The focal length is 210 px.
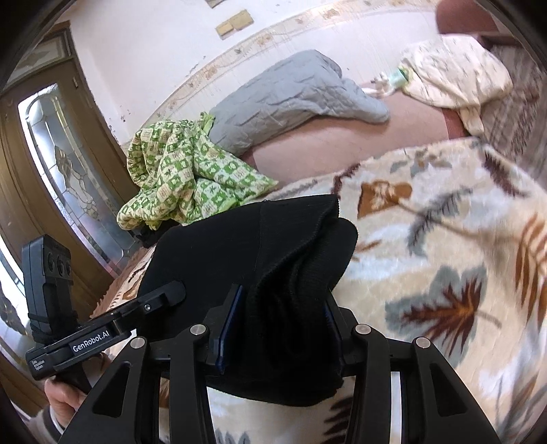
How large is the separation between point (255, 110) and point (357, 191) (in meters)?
0.378

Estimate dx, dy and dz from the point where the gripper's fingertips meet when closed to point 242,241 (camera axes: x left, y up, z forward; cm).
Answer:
(2.8, 3.2, 2.2)

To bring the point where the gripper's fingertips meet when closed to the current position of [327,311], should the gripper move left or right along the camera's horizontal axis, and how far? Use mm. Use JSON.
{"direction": "right", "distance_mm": 21}

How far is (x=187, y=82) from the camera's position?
0.765 metres

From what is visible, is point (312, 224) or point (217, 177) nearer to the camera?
point (312, 224)

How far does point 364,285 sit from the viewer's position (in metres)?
0.254

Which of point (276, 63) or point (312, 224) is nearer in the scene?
point (312, 224)

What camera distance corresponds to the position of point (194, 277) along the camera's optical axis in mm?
164

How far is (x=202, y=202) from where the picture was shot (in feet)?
1.937

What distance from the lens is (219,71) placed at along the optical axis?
0.711m

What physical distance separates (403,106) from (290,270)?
0.604 metres

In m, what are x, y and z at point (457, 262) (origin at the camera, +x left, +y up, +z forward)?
(-0.232, -0.035, 0.198)

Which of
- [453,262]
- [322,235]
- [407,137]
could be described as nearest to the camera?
[322,235]

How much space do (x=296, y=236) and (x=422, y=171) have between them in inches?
16.42

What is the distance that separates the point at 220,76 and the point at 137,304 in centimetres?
99.3

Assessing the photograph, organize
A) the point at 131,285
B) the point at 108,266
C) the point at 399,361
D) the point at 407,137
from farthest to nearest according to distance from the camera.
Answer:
the point at 108,266 → the point at 131,285 → the point at 407,137 → the point at 399,361

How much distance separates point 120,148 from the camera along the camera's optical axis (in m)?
1.004

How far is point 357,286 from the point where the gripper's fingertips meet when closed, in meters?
0.169

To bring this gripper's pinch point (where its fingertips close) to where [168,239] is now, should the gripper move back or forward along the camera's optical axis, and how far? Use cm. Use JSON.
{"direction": "forward", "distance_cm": 7.7}

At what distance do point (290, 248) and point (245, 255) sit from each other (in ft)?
0.139

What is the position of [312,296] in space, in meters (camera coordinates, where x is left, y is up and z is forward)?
(-0.017, -0.030, 0.101)

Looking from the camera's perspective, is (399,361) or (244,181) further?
(244,181)

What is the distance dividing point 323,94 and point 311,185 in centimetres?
25.7

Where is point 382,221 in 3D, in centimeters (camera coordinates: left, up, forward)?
(-17.7, 2.4, 33.0)

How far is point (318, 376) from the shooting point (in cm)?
10.1

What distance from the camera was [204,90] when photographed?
2.589ft

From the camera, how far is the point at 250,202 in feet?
2.014
